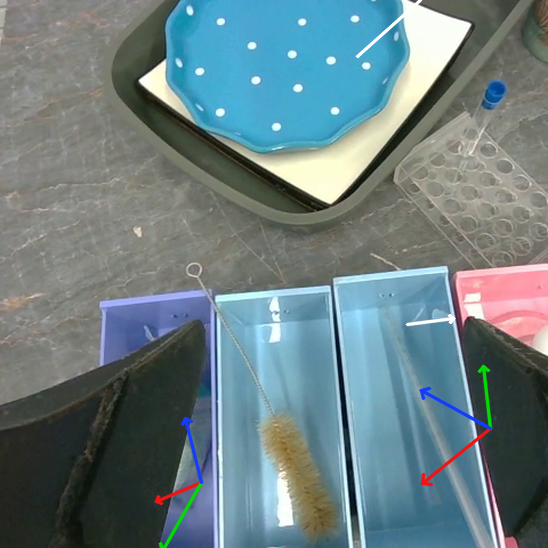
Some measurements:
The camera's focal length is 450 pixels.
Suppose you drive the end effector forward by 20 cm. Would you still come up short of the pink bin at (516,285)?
no
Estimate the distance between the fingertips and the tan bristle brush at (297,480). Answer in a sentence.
From the fingertips, the distance to the tan bristle brush at (297,480) comes to 18.6 cm.
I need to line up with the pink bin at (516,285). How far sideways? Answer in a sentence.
Seen from the wrist camera, the pink bin at (516,285) is offset from the fingertips by 12.7 cm right.
